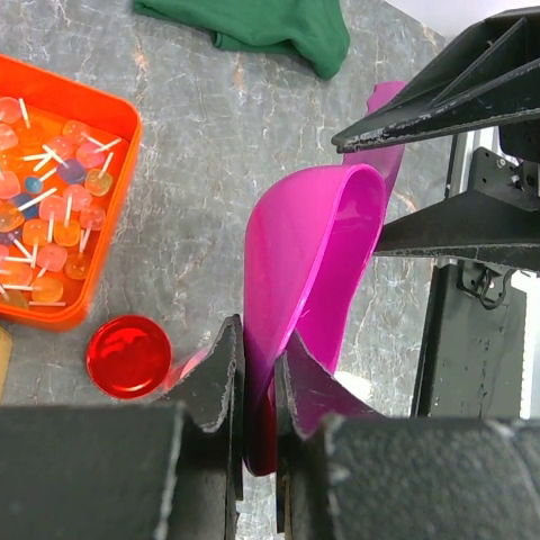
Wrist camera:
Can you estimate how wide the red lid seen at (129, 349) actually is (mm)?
Maybe 64 millimetres.

